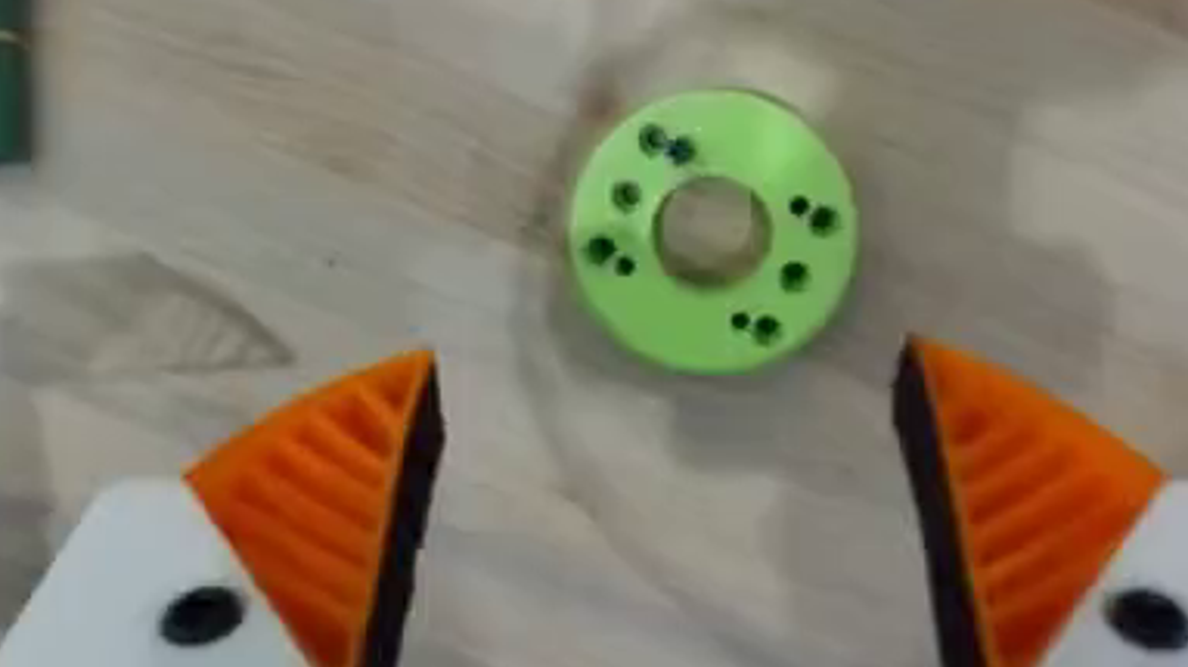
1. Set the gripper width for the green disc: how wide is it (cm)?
about 8.9 cm
